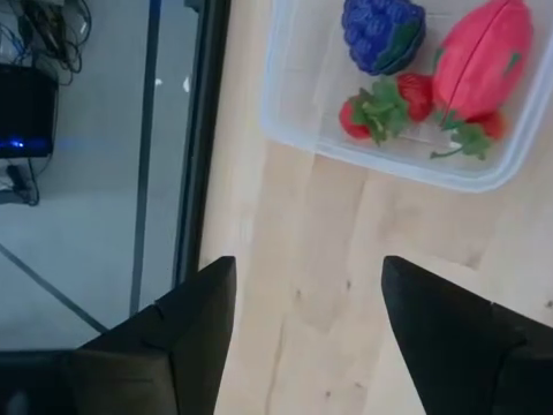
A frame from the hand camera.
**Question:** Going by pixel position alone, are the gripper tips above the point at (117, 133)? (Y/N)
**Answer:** N

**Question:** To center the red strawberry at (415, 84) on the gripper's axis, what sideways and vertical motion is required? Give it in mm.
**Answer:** 75 millimetres to the right, then 51 millimetres up

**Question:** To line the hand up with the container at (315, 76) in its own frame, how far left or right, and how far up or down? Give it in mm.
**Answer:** 18 millimetres to the right, then 55 millimetres up

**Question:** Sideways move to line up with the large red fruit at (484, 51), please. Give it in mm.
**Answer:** 98 millimetres to the right

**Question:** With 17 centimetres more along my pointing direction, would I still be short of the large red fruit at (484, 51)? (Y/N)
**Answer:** N

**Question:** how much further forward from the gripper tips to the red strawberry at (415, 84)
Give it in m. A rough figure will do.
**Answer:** ~0.15 metres

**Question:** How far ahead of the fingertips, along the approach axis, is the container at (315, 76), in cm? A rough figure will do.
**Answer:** ~22 centimetres

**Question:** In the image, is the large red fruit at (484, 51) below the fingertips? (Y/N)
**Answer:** N

